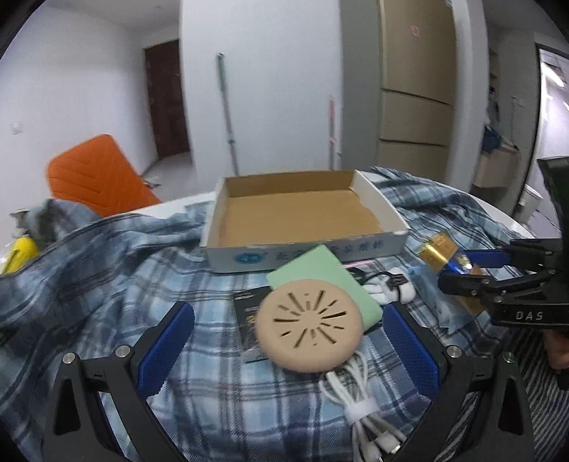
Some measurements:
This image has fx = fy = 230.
Give the depth of the spot at x=317, y=387 relative to the camera. Report lengths in centimeters. Tell me briefly. Answer: About 14.3 cm from the camera.
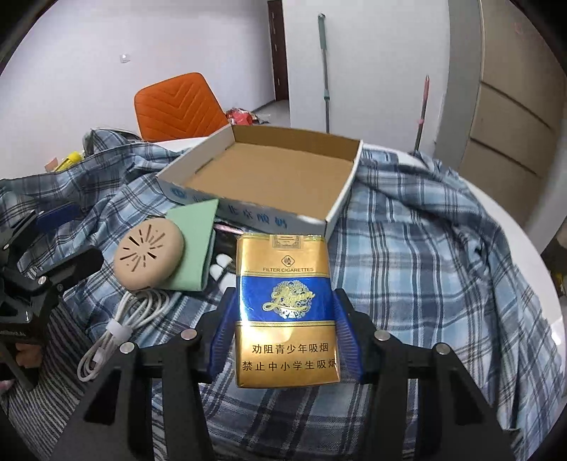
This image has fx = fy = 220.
Give the depth of the spot at x=414, y=199 relative to the camera. Report lengths in centimeters. Tell me briefly. Answer: About 22.8 cm from the camera.
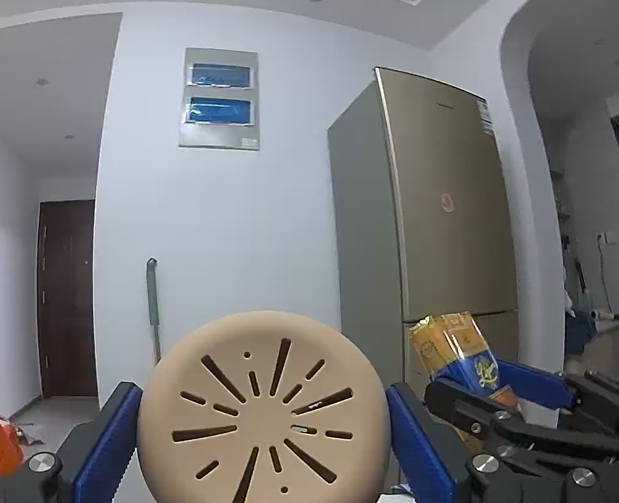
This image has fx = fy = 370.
Give the depth of the spot at x=523, y=320 relative to the camera. Report lengths in centimeters. Tell me briefly. Answer: About 142.9 cm from the camera.
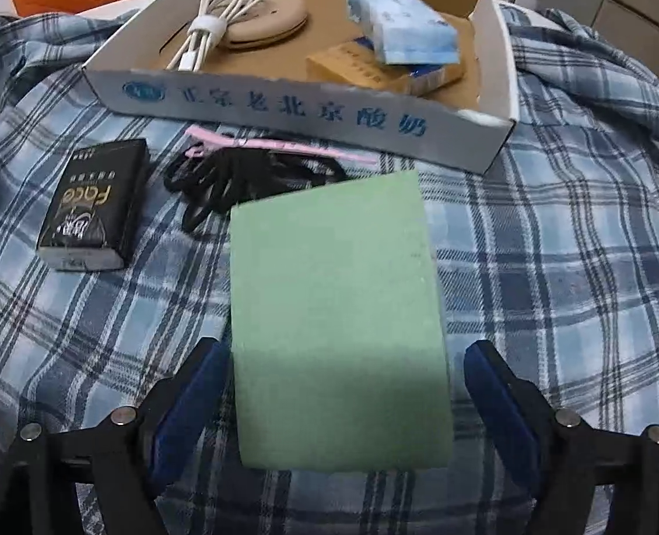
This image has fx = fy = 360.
Give the depth of the spot at x=392, y=256 relative to the camera. Report lengths in centimeters. Tell me briefly. Answer: About 11.1 cm from the camera.
